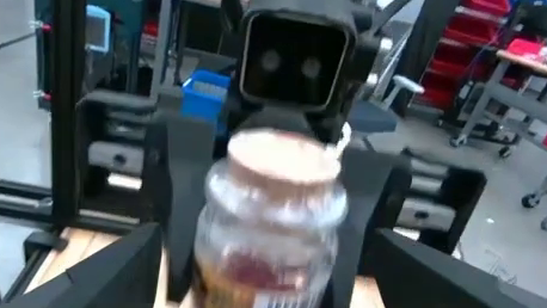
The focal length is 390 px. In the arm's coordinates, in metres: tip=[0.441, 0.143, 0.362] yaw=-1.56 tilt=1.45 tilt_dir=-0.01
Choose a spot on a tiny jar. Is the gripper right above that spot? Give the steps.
Tiny jar: at (274, 211)
Spot straight below the gripper: (269, 243)
Error right in the picture ≈ -0.004 m
Error up in the picture ≈ -0.013 m (measured in the arm's xy plane; from this camera angle, the point appears above the landing spot)
Picture right, in the arm's axes = (cos(yaw), sin(yaw)) = (cos(-1.56), sin(-1.56)) = (0.011, -1.000)
Picture up, in the arm's axes = (-sin(yaw), cos(yaw)) = (1.000, 0.011)
Move = error right × picture right + error up × picture up = -0.004 × (0.011, -1.000) + (-0.013) × (1.000, 0.011) = (-0.013, 0.004) m
New position = tip + move = (0.441, 0.143) + (-0.013, 0.004) = (0.428, 0.147) m
Length of the move = √((-0.013)² + 0.004²) = 0.014 m
Lined up (within 0.02 m)? 0.014 < 0.02, so yes
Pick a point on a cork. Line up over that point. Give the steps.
Cork: at (282, 162)
Spot straight below the gripper: (269, 243)
Error right in the picture ≈ -0.003 m
Error up in the picture ≈ -0.002 m
Picture right, in the arm's axes = (cos(yaw), sin(yaw)) = (cos(-1.56), sin(-1.56)) = (0.011, -1.000)
Picture up, in the arm's axes = (-sin(yaw), cos(yaw)) = (1.000, 0.011)
Move = error right × picture right + error up × picture up = -0.003 × (0.011, -1.000) + (-0.002) × (1.000, 0.011) = (-0.002, 0.003) m
New position = tip + move = (0.441, 0.143) + (-0.002, 0.003) = (0.439, 0.146) m
Length of the move = √((-0.002)² + 0.003²) = 0.004 m
Lined up already (within 0.02 m)? 0.004 < 0.02, so yes
